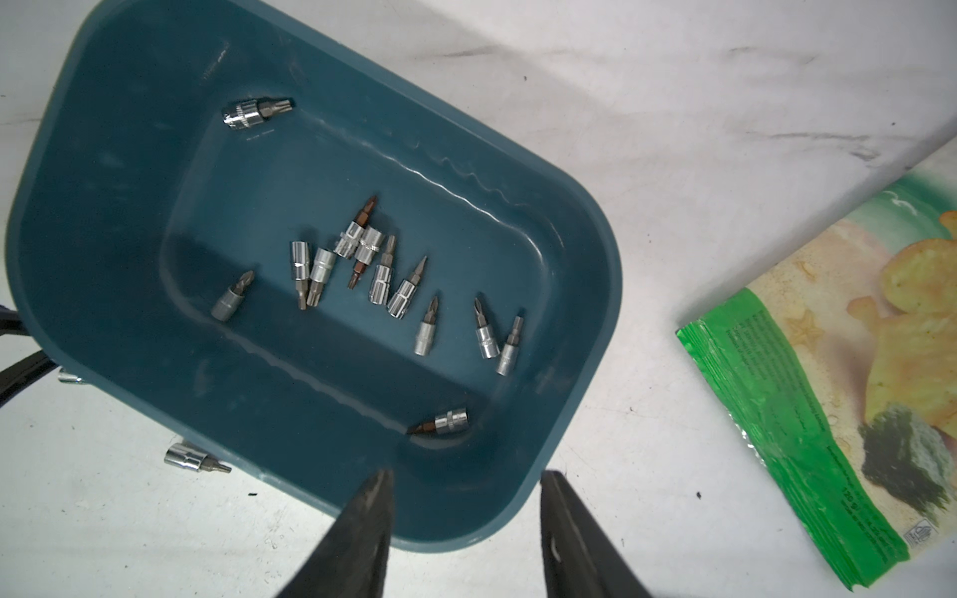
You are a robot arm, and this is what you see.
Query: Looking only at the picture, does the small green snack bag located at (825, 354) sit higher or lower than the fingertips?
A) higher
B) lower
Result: A
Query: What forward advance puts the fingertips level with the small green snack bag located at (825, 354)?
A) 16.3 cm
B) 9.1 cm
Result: B
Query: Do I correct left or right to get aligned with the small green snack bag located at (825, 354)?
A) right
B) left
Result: A
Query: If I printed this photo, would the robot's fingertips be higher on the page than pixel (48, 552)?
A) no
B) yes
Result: B
